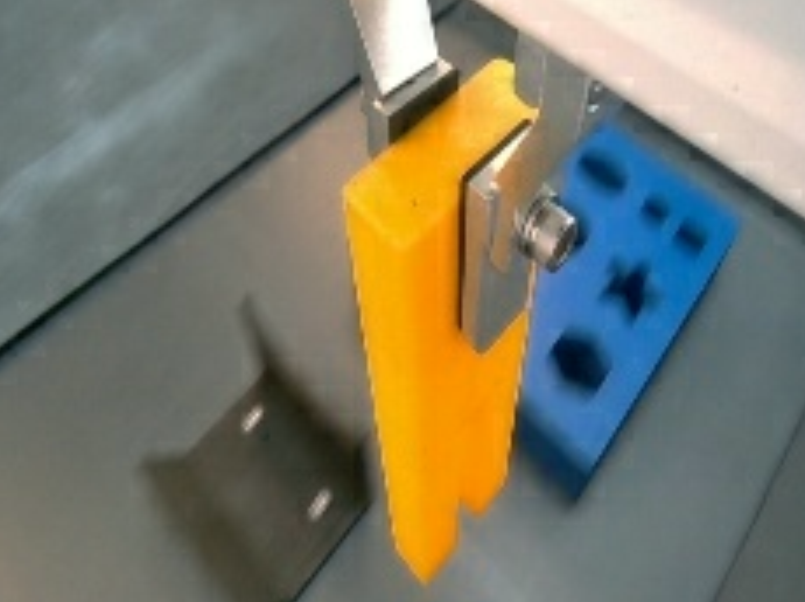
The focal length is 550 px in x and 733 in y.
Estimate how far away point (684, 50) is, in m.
0.064
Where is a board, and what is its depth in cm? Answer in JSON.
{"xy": [614, 306], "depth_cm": 41.3}
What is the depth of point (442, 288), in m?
0.139
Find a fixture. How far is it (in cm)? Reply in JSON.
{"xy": [260, 467], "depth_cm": 40.2}
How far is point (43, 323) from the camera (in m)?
0.459
